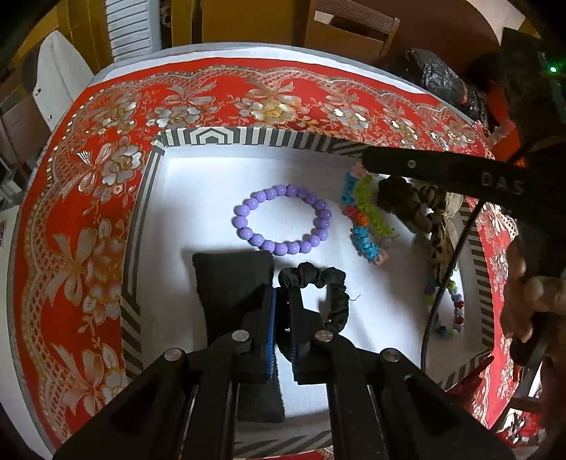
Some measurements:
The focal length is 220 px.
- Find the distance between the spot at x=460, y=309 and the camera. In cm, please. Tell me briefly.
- 17.2 centimetres from the camera.
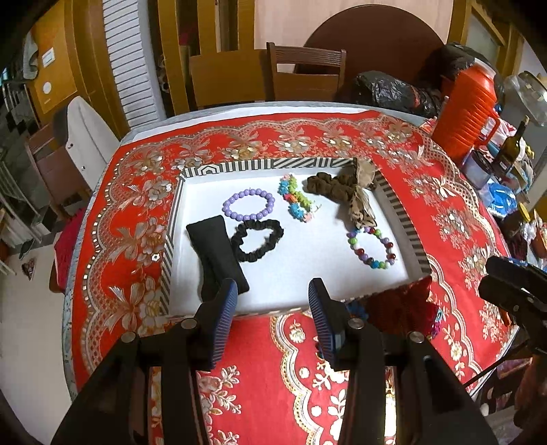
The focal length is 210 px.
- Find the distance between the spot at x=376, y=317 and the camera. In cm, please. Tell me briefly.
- 20.6 centimetres from the camera.
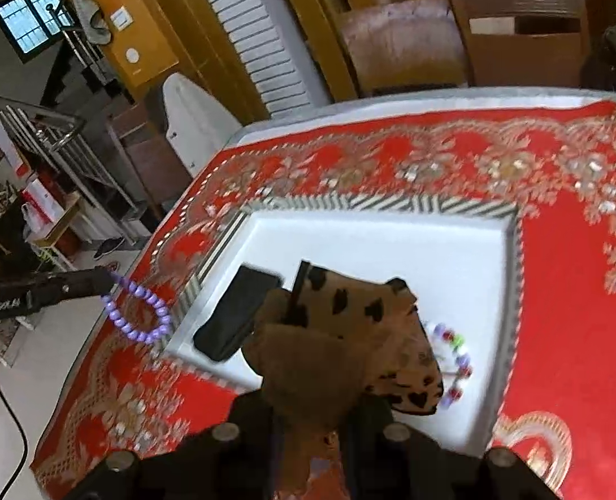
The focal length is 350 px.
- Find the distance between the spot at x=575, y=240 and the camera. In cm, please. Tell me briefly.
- 26.4 centimetres from the camera.
